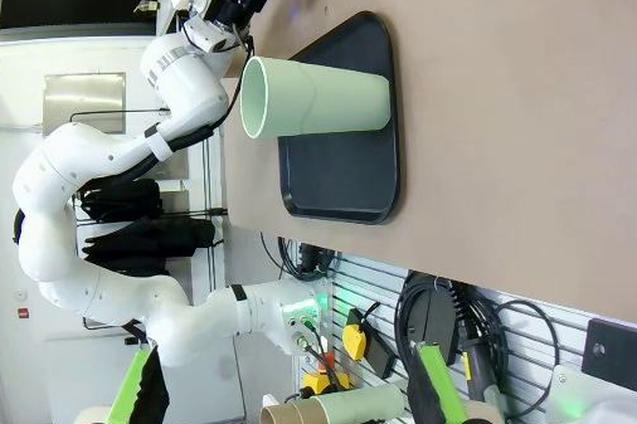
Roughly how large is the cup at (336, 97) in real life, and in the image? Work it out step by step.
Physical size ~ 17.0 cm
Edges: (241, 97), (389, 97)
Size in pixels = 389 - 241 = 148 px
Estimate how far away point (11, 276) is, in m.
3.68
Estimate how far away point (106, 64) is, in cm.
382.0
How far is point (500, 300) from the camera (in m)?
0.55
